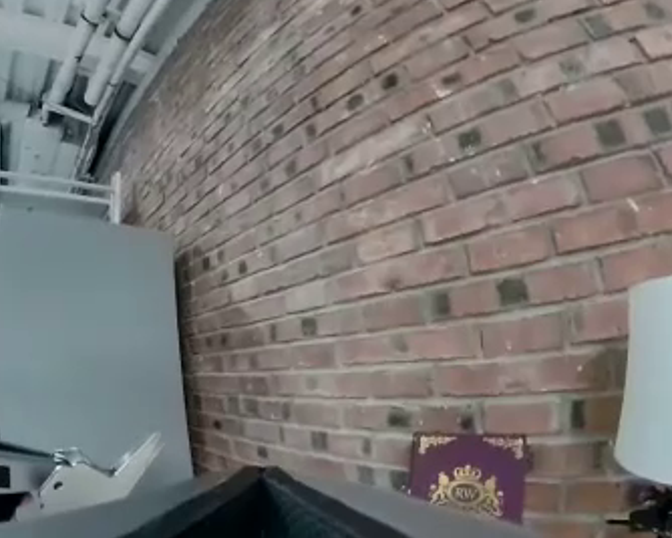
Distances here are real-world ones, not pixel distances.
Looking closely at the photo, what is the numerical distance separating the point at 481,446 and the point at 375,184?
1.453 feet

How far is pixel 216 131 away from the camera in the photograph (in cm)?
86.9

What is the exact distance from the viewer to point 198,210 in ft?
2.90

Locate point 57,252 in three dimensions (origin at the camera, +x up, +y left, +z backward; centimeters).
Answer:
(6.5, 65.1, -53.5)

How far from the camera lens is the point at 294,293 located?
631mm

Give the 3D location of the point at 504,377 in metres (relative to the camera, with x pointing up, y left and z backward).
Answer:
(-0.144, -0.243, -0.404)

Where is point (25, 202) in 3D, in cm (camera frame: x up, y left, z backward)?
(35.6, 129.9, -88.6)

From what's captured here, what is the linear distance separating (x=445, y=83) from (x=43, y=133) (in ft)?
7.22

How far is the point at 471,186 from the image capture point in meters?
0.46

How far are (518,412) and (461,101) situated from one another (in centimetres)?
47.1

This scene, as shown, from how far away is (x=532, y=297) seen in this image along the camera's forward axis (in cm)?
40.2

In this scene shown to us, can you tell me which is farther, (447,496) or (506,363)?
(506,363)

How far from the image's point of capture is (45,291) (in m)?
0.49

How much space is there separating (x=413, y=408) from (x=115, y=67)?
5.873ft

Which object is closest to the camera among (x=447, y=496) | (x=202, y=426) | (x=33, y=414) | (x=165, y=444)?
(x=447, y=496)

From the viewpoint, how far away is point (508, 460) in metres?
0.33

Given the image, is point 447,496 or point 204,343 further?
point 204,343

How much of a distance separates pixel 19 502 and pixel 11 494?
0.034 ft

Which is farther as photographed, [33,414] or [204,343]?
[204,343]

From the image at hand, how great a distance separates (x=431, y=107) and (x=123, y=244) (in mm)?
777

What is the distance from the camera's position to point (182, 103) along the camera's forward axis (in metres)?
1.04

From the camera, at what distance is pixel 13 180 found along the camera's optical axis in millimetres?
819

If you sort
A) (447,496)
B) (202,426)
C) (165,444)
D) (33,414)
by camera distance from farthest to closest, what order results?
(202,426) > (165,444) > (33,414) > (447,496)
